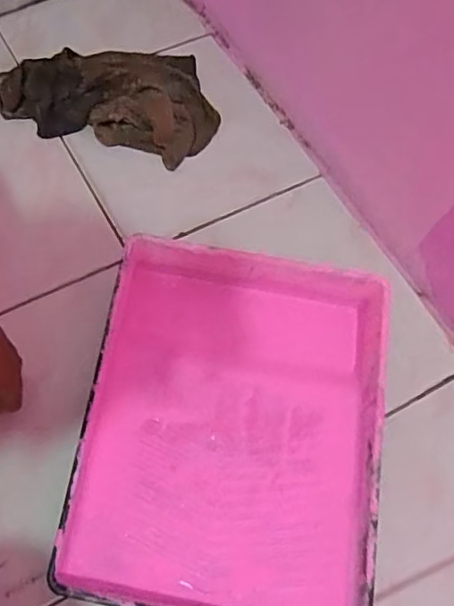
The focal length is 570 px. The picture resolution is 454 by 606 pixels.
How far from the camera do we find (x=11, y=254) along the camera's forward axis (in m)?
0.668

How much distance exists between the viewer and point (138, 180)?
74.1 cm

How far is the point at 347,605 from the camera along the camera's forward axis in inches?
20.52

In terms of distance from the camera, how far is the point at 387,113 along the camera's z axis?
3.498 ft

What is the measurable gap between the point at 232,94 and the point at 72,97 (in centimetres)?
22.8

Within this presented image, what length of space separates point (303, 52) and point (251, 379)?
68.8 cm

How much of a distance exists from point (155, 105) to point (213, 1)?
1.120 ft

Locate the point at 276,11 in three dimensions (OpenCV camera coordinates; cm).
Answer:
(7.7, -50.6, 101.2)

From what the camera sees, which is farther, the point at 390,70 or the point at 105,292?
the point at 390,70

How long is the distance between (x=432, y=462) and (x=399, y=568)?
4.47 inches

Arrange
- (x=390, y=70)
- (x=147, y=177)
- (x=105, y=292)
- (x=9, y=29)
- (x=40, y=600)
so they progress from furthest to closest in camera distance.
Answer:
(x=390, y=70) → (x=9, y=29) → (x=147, y=177) → (x=105, y=292) → (x=40, y=600)

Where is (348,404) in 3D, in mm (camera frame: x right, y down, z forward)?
(117, 102, 605)

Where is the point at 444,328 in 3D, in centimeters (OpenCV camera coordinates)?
(24.3, 2.8, 70.1)

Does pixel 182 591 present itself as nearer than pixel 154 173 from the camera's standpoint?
Yes

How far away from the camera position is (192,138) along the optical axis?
765 millimetres

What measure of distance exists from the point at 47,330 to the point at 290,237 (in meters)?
0.317

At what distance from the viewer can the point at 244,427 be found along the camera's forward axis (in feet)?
1.925

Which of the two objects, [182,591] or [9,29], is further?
[9,29]

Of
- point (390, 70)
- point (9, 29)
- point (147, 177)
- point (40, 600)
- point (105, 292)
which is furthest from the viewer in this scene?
point (390, 70)

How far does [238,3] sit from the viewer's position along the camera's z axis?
0.995m

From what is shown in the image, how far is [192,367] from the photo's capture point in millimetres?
601

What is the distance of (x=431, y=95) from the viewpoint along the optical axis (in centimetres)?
104.2

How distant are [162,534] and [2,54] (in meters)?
0.689
